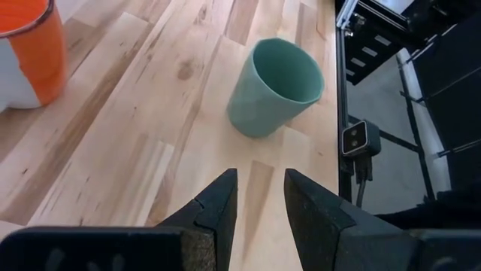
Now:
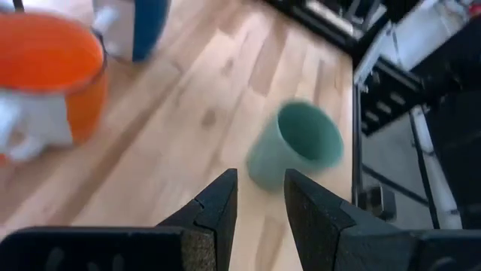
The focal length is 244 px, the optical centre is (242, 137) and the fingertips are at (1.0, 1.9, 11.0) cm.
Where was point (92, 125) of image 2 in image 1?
[57, 83]
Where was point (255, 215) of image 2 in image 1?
[241, 162]
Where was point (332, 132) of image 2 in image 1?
[312, 69]
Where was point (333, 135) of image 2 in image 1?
[313, 72]
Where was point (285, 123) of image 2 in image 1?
[260, 60]
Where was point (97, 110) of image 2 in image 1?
[60, 64]
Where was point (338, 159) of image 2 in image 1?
[318, 94]
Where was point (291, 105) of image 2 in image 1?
[266, 40]
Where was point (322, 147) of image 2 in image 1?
[302, 85]
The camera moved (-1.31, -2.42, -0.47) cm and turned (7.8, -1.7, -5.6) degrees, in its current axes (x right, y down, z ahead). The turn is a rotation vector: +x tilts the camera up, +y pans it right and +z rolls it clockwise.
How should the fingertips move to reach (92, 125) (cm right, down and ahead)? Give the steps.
Match in image 1: (57, 83)
Lens distortion: small
With the camera's turn undone = (57, 83) rotated by (-7.8, 1.7, 5.6) degrees = (77, 101)
Disparity in y = 101 - 125 = -24 px
Pixels from centre = 101 - 137 = -36 px
Depth = (focal length · move down - pixels from centre · move ahead) / disparity = (244 · (-2.42) - (-36) · (-0.47)) / (-24) = (-590.48 - 16.92) / (-24) = -607.4 / (-24) = 25.3 cm
Right of the camera ≈ -15.7 cm
Down from the camera ≈ -1.3 cm
Offset = (right, down, depth) - fingertips = (-15.7, -1.3, 25.3) - (1.0, 1.9, 11.0) = (-16.7, -3.2, 14.3) cm
Between the fingers? no
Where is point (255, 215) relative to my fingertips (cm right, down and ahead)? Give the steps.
Match in image 1: (241, 162)
Lens distortion: small
With the camera's turn undone = (241, 162) rotated by (-7.8, 1.7, 5.6) degrees = (244, 196)
Disparity in y = 196 - 215 = -19 px
Pixels from centre = 196 - 137 = 59 px
Depth = (focal length · move down - pixels from centre · move ahead) / disparity = (244 · (-2.42) - 59 · (-0.47)) / (-19) = (-590.48 - (-27.73)) / (-19) = -562.75 / (-19) = 29.6 cm
Right of the camera = (x - centre x) · depth / focal length = (255 - 242) · 29.6 / 244 = 1.6 cm
Down from the camera = (y - centre y) · depth / focal length = (215 - 137) · 29.6 / 244 = 9.5 cm
Offset = (right, down, depth) - fingertips = (1.6, 9.5, 29.6) - (1.0, 1.9, 11.0) = (0.6, 7.6, 18.6) cm
Between the fingers? no
